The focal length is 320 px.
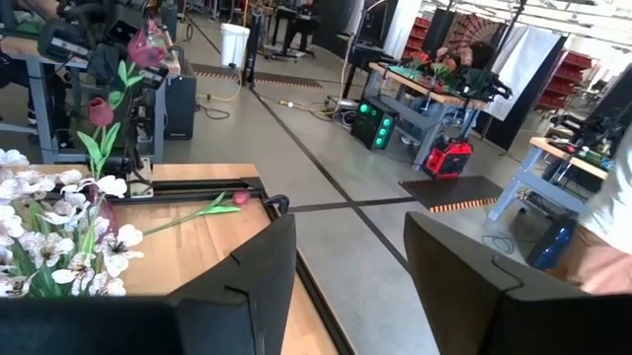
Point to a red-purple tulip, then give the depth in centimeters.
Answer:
[149, 44], 55.6 centimeters

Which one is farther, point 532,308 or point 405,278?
point 405,278

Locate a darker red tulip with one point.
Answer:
[100,113]

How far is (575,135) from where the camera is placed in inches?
106.11

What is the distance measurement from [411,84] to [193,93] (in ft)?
7.080

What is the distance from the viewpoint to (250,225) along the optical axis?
32.48 inches

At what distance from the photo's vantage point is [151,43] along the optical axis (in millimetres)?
560

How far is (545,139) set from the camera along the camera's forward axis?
2525mm

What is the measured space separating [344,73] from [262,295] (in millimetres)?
4670

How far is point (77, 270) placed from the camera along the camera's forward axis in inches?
9.24

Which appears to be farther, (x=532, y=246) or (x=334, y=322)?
(x=532, y=246)

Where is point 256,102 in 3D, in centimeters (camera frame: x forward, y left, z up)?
(416.2, 75.4, 95.6)

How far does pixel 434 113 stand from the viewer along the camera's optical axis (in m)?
3.392

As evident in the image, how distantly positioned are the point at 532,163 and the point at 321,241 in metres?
1.950

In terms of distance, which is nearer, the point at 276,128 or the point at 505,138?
the point at 276,128

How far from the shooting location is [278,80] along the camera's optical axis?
512.6 cm

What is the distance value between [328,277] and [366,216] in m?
0.769

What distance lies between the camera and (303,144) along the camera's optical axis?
3388 mm

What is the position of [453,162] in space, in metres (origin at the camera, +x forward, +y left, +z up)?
(3.413, -1.490, 0.143)
